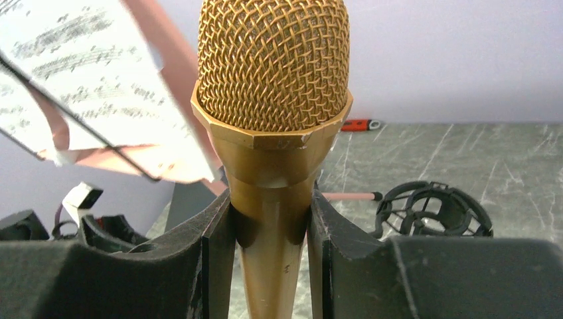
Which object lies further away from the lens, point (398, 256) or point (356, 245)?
point (356, 245)
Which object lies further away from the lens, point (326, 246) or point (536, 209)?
point (536, 209)
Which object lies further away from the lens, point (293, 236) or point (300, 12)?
point (293, 236)
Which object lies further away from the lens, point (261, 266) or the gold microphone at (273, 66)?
point (261, 266)
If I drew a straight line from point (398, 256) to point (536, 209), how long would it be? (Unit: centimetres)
60.1
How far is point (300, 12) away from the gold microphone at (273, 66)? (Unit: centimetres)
1.5
